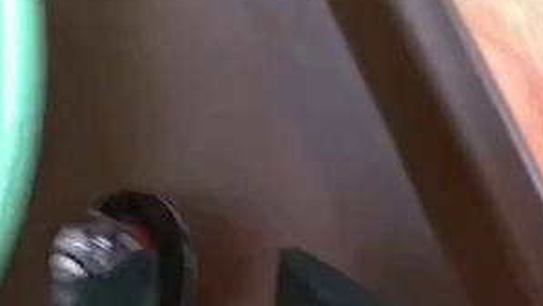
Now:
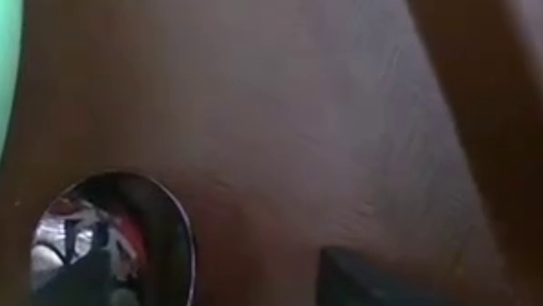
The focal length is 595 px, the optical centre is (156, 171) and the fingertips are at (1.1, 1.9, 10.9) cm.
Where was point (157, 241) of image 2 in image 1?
[163, 244]
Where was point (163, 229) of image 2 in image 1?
[167, 234]
